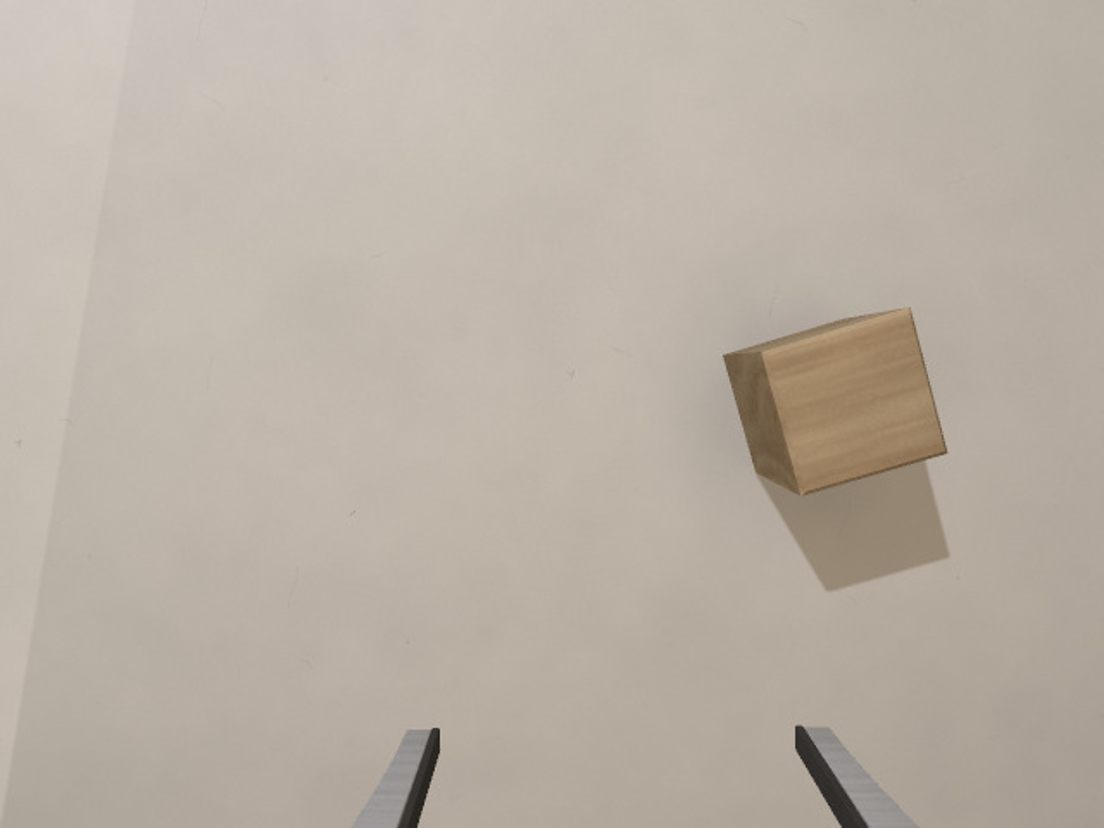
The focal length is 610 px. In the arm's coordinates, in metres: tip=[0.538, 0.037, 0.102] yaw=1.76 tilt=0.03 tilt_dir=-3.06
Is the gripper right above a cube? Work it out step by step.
Cube: at (837, 402)
Going straight down, the gripper lands at: (594, 598)
Offset right in the picture ≈ 0.057 m
Offset up in the picture ≈ 0.062 m
Picture right, in the arm's axes = (cos(yaw), sin(yaw)) = (cos(1.76), sin(1.76)) = (-0.188, 0.982)
Picture up, in the arm's axes = (-sin(yaw), cos(yaw)) = (-0.982, -0.188)
Move = offset right × picture right + offset up × picture up = 0.057 × (-0.188, 0.982) + 0.062 × (-0.982, -0.188) = (-0.072, 0.044) m
Goal = tip + move = (0.538, 0.037) + (-0.072, 0.044) = (0.466, 0.081) m
Length of the move = √((-0.072)² + 0.044²) = 0.084 m
Lined up (within 0.02 m)? 0.084 ≥ 0.02, so no
